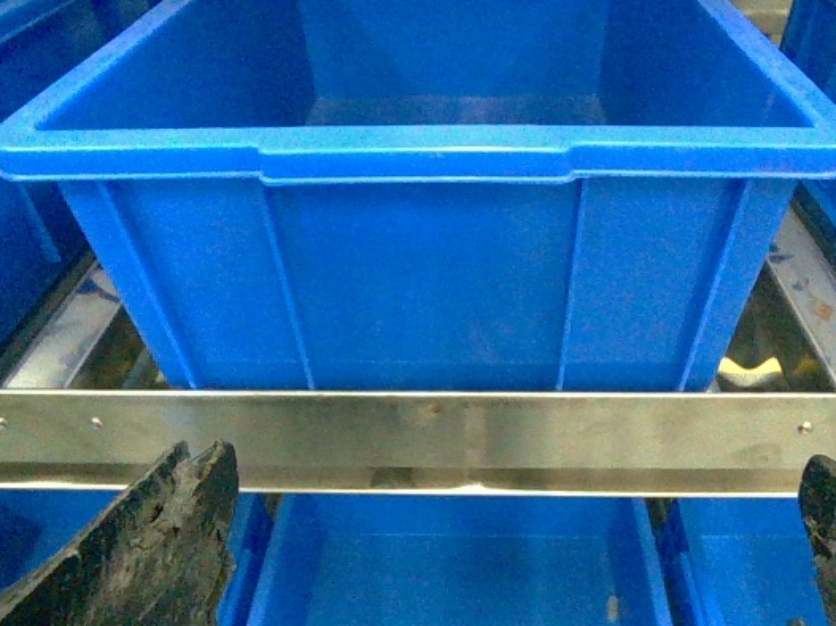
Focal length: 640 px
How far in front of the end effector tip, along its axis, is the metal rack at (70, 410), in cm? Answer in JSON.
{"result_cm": 18.5}

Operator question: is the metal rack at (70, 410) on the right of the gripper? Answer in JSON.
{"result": false}

